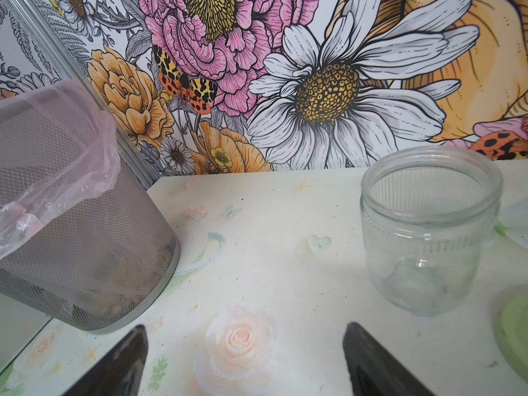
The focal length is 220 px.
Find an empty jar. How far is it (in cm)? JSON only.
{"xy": [427, 229], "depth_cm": 13.8}
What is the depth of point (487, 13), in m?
0.234
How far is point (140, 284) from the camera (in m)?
0.326
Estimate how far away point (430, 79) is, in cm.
28.8
